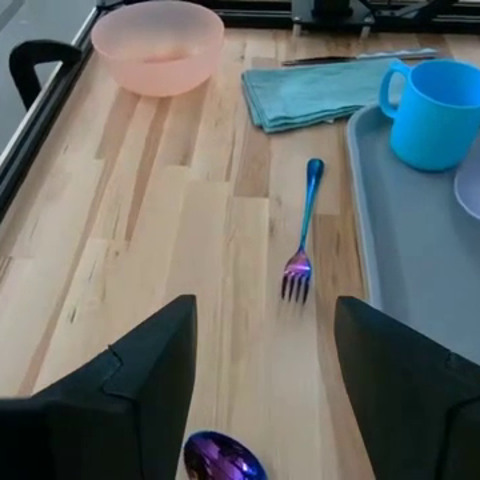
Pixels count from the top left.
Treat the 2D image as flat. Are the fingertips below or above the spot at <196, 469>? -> In the 2D image, the fingertips are above the spot at <196, 469>.
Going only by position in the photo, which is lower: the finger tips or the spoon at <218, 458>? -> In the photo, the spoon at <218, 458> appears lower than the finger tips.
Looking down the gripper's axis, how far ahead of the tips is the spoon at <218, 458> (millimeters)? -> I'd say 119 mm.
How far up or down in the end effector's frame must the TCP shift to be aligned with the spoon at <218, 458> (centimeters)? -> For the arm to point straight at the spoon at <218, 458>, its up/down shift in gripper coordinates is 17.2 cm down.
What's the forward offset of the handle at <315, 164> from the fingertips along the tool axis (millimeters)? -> 394 mm along the approach axis.
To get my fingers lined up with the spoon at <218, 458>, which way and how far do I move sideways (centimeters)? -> 2.1 cm to the left, more or less.
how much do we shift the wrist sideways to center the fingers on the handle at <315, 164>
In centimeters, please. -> For the handle at <315, 164>: 8.0 cm to the right.
